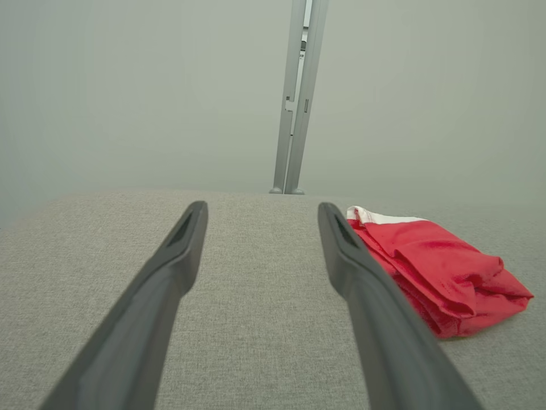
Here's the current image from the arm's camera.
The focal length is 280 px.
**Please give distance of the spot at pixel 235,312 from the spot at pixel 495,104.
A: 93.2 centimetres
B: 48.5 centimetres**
A

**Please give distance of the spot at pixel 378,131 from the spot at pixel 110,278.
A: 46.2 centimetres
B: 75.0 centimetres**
B

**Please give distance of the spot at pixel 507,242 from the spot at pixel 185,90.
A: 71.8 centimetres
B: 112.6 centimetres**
A

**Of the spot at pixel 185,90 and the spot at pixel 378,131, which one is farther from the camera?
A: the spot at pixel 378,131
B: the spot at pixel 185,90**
A

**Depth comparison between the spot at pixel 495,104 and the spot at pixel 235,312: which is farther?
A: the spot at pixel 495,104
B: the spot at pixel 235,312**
A

